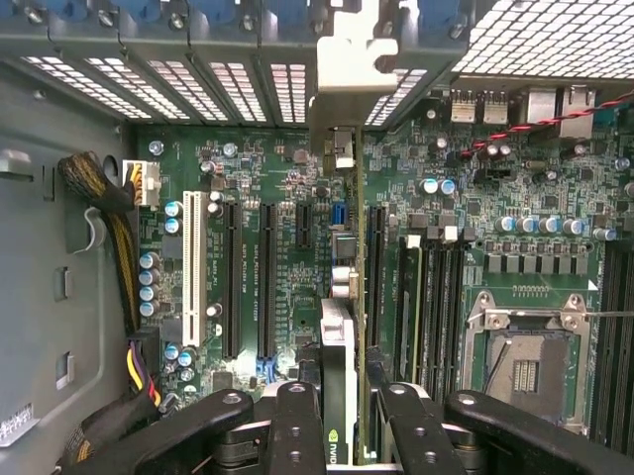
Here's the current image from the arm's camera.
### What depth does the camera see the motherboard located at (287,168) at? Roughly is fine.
9 inches.

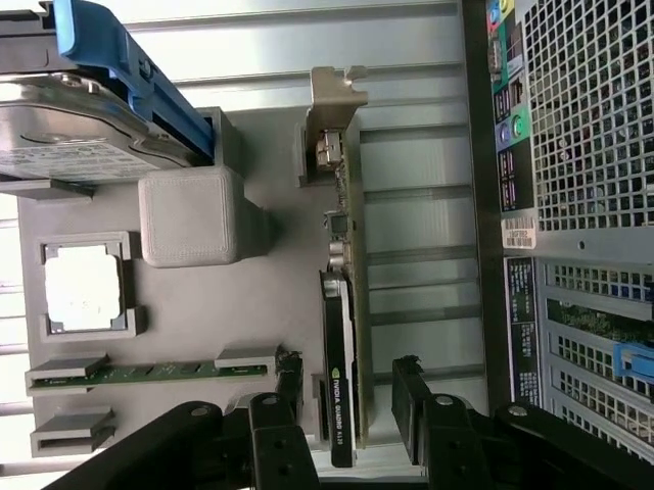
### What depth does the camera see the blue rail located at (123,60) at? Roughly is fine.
4 inches.

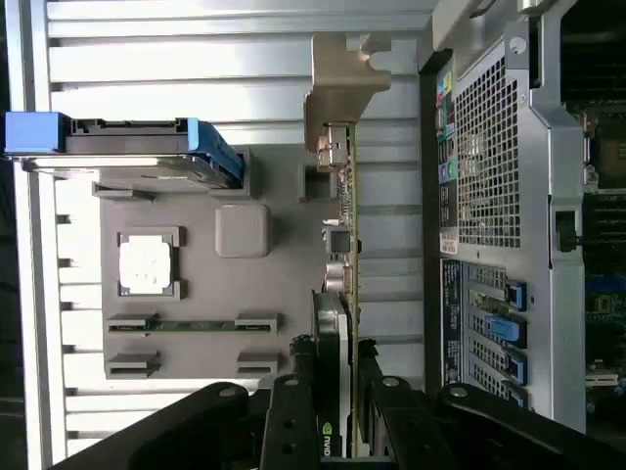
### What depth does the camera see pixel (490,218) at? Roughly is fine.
10 inches.

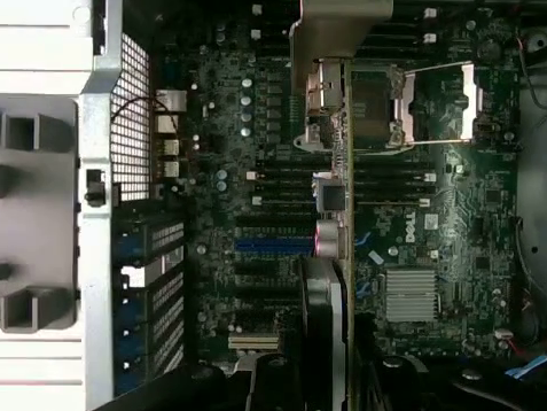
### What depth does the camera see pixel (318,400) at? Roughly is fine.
5 inches.

